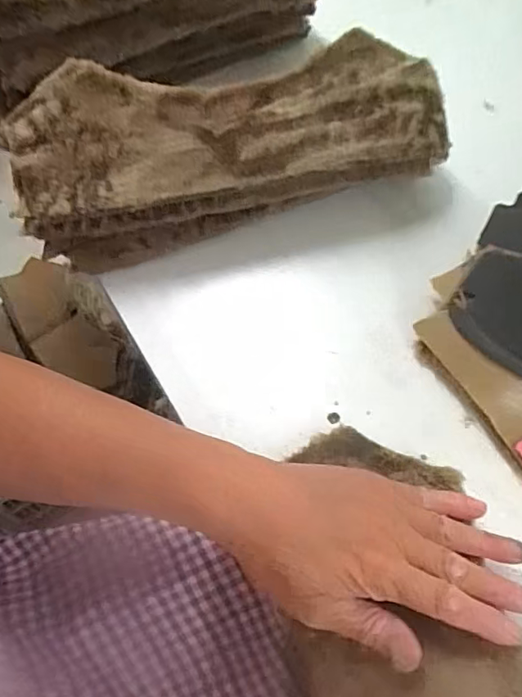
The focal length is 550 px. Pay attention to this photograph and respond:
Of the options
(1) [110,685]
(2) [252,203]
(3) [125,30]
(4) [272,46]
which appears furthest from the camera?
(4) [272,46]

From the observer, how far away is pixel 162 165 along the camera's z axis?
44.6cm

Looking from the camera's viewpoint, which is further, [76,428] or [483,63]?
[483,63]

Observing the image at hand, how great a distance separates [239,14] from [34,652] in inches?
23.04

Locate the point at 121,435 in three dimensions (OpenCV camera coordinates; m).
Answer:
(-0.075, 0.049, 0.309)

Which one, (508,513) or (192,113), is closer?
(508,513)

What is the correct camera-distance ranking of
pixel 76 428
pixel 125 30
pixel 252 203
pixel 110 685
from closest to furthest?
pixel 76 428, pixel 110 685, pixel 252 203, pixel 125 30

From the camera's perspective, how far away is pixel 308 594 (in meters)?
0.264

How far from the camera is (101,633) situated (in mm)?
355

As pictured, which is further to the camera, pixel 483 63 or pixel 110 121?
pixel 483 63

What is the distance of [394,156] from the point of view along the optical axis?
0.452 meters

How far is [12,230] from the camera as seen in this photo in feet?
5.365

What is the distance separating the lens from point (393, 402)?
0.372 m

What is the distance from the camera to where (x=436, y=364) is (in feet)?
1.254

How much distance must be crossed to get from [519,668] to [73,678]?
10.76 inches

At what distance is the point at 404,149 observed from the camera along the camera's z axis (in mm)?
454

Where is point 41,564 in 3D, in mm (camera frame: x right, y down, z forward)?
(-153, 154, 394)

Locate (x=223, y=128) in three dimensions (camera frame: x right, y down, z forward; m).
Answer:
(-0.027, -0.173, 0.463)

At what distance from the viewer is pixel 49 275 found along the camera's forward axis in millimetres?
1086

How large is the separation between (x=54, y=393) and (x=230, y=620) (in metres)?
0.183

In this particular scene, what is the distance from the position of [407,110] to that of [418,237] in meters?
0.105

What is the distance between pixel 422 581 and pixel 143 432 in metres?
0.172

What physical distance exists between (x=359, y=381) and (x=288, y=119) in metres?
0.230
